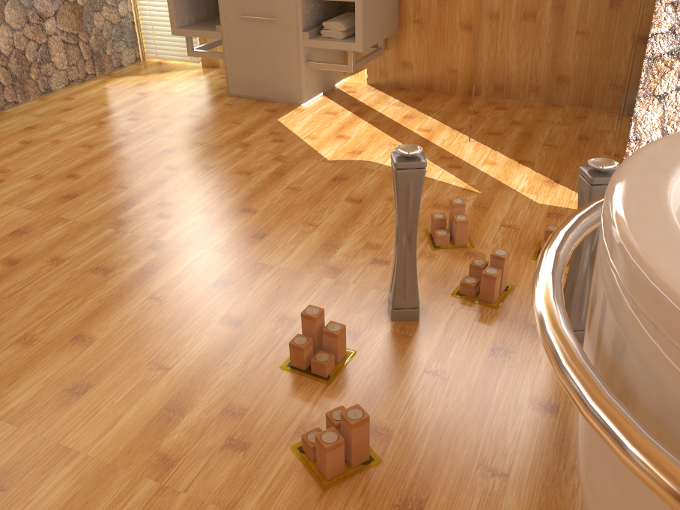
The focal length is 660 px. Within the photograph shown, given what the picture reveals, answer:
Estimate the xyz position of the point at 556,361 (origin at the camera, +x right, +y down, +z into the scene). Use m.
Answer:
(0.25, 0.12, 0.77)

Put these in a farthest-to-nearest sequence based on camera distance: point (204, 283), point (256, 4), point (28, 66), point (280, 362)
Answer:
point (28, 66) > point (256, 4) > point (204, 283) > point (280, 362)

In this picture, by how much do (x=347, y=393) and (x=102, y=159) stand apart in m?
1.84

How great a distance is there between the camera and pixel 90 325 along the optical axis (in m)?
1.81

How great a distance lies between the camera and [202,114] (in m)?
3.40

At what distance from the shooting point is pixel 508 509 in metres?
1.27

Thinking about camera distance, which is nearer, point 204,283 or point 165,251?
point 204,283

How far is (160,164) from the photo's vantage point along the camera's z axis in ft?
9.23

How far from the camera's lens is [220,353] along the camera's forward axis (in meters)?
1.69

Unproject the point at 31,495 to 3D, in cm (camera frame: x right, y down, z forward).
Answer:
(-61, 47, 132)

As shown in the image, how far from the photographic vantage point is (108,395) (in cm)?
157

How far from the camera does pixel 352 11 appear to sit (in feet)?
12.0

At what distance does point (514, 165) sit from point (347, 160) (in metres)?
0.69

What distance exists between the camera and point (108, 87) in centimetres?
386

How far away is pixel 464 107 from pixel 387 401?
2239 millimetres

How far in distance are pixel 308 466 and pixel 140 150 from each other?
201 centimetres

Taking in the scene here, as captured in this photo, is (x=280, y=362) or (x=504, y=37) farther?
(x=504, y=37)

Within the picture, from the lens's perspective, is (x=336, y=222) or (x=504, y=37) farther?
(x=504, y=37)

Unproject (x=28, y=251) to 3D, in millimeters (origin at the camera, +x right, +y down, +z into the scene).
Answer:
(-1019, -12, 2177)

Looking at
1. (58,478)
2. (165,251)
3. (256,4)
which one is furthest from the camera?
(256,4)

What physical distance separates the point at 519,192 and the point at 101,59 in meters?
2.81

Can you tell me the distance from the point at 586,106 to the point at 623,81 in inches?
8.9

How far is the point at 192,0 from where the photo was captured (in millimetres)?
3676
